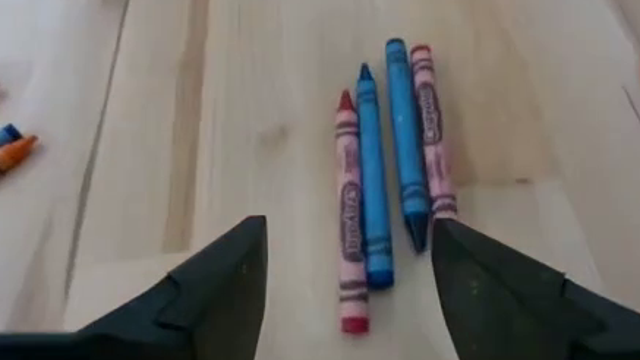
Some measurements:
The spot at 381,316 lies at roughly 149 mm from the camera.
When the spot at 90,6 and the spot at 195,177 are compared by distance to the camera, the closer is the spot at 195,177.
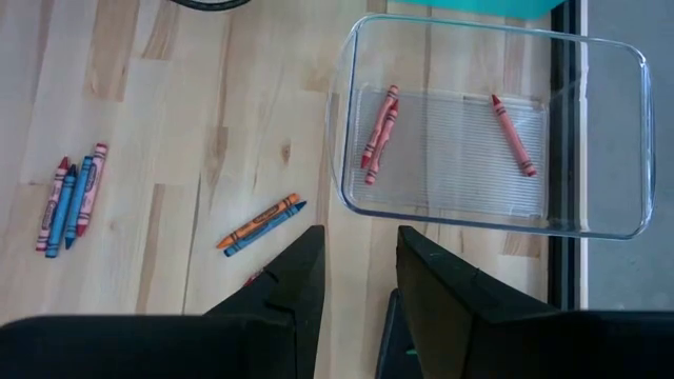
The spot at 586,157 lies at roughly 345 mm from the camera.
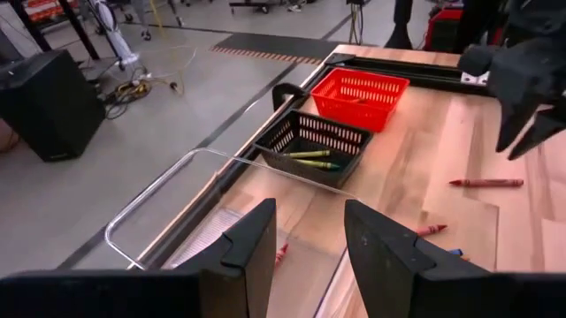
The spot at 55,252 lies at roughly 1442 mm from the camera.
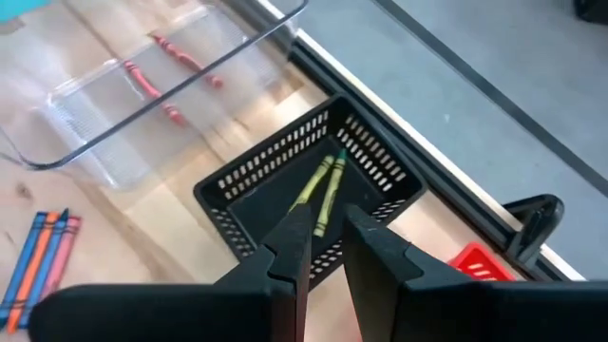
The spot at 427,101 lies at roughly 1365 mm from the camera.
